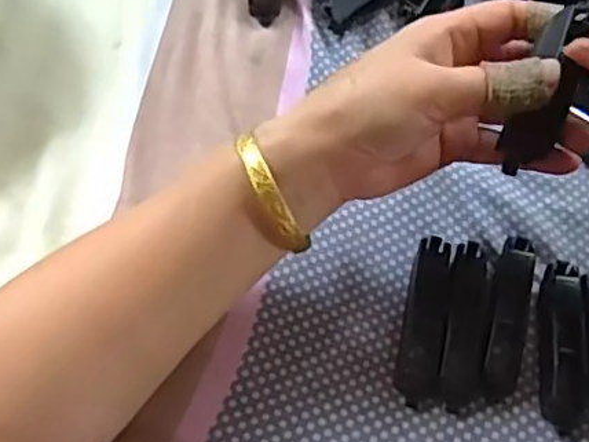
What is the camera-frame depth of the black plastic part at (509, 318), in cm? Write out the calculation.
Edges: (518, 236), (500, 401)
True size across the line of sight ~ 7.8 cm
Size in the image = sqrt((518 - 500)**2 + (401 - 236)**2) = 166 px
Focal length ~ 780 px
Distance from the camera = focal length * true size / size in the image = 780 * 7.8 / 166 = 36.7 cm
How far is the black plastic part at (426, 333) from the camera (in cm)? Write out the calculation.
Edges: (438, 237), (410, 407)
True size across the line of sight ~ 8.0 cm
Size in the image = sqrt((438 - 410)**2 + (407 - 237)**2) = 172 px
Distance from the camera = focal length * true size / size in the image = 780 * 8.0 / 172 = 36.3 cm
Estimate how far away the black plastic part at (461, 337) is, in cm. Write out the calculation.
Edges: (476, 242), (455, 412)
True size across the line of sight ~ 7.9 cm
Size in the image = sqrt((476 - 455)**2 + (412 - 242)**2) = 171 px
Distance from the camera = focal length * true size / size in the image = 780 * 7.9 / 171 = 36.0 cm
